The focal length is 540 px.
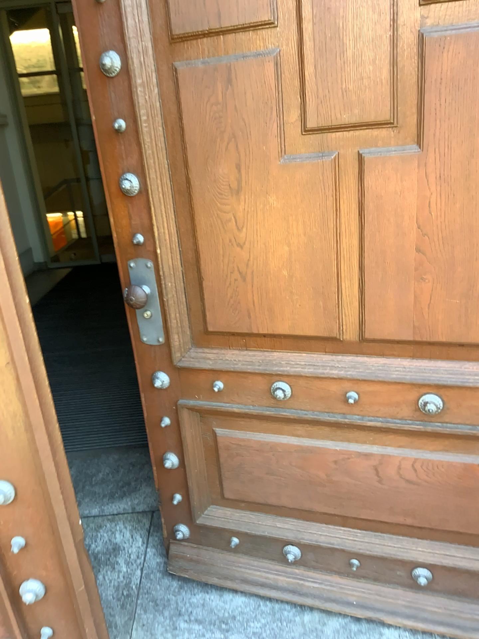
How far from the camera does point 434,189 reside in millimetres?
1227

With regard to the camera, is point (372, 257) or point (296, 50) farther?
point (372, 257)

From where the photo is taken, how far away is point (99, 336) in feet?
14.1

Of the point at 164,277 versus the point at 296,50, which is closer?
the point at 296,50

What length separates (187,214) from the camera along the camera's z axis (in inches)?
58.2

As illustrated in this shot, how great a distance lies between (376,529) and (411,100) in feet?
3.97

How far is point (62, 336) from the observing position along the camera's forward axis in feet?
14.0

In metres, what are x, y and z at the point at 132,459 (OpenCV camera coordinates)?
(-0.52, 0.72, 2.64)

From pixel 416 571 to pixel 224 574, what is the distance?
627 mm

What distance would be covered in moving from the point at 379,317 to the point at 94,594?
1.01 metres

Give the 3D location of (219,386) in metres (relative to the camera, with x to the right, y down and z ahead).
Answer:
(-0.06, 0.23, 1.63)

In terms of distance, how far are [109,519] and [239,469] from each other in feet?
2.68

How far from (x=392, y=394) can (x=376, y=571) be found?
2.04 feet

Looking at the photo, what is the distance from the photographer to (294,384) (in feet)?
5.00

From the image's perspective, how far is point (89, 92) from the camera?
1.42 m

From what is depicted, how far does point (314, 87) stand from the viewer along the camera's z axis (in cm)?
123

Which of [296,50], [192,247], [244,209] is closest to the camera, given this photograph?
[296,50]

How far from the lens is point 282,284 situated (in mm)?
1439

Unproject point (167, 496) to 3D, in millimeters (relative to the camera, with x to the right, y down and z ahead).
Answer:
(-249, 643, 1871)

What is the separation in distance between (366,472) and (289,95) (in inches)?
41.3

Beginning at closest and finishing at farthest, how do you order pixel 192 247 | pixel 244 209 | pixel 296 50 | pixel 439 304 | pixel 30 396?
1. pixel 30 396
2. pixel 296 50
3. pixel 439 304
4. pixel 244 209
5. pixel 192 247

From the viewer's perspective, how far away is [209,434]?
1726mm

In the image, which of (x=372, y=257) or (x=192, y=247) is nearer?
(x=372, y=257)
